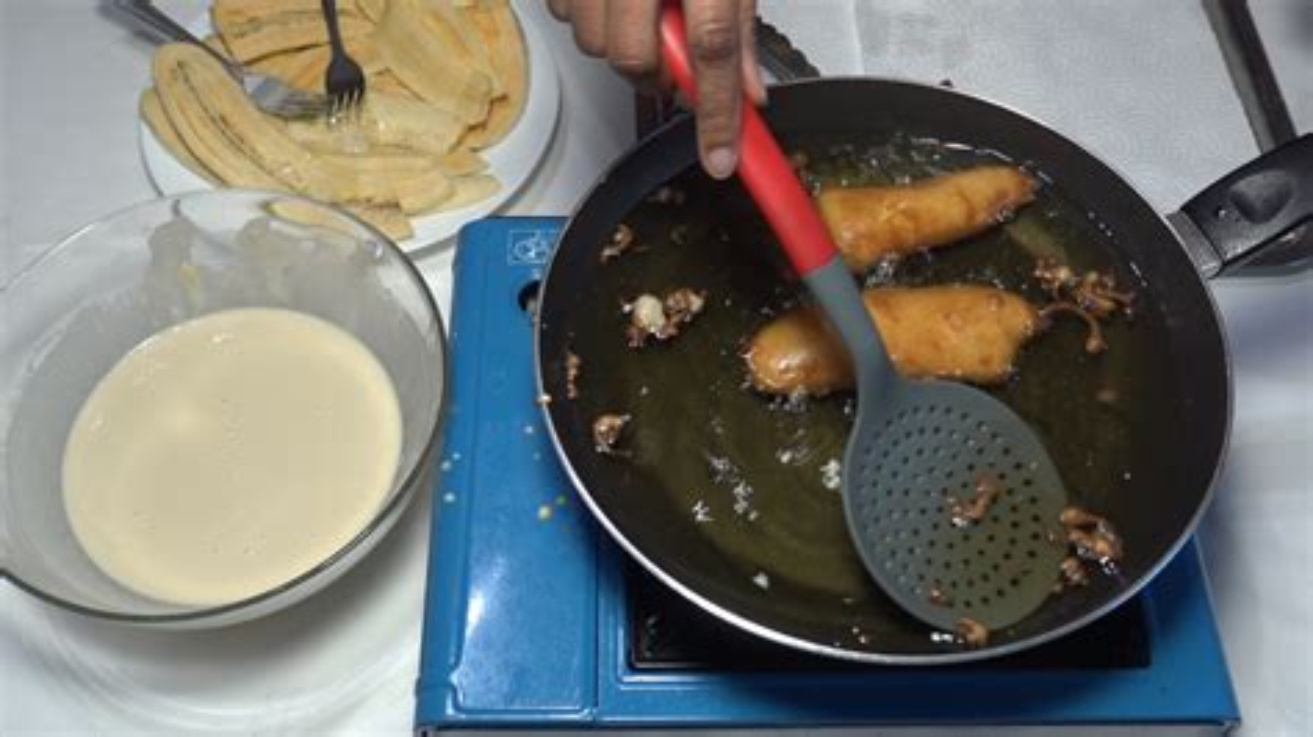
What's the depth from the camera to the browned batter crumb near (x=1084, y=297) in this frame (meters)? The depth is 0.790 meters.
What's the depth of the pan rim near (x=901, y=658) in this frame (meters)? The depth is 0.664 meters.
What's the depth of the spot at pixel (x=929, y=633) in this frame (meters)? The depth is 0.703 meters.
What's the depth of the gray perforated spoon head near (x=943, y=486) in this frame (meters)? The depth is 0.733 meters.
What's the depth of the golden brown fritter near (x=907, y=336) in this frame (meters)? The depth is 0.779 meters.
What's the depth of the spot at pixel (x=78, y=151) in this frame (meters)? The depth is 0.955 meters.
